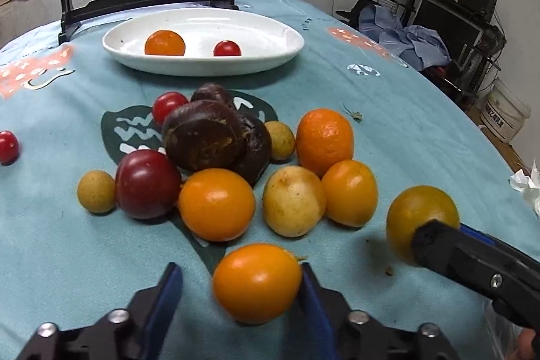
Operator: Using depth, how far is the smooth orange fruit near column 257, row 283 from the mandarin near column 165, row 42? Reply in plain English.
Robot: ~241 mm
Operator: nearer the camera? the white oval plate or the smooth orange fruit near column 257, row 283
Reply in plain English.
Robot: The nearer one is the smooth orange fruit.
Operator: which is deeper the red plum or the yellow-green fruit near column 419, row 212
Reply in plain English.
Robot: The red plum is farther.
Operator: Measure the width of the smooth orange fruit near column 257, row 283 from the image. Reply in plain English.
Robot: 38 mm
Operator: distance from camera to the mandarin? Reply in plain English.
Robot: I'd say 216 mm.
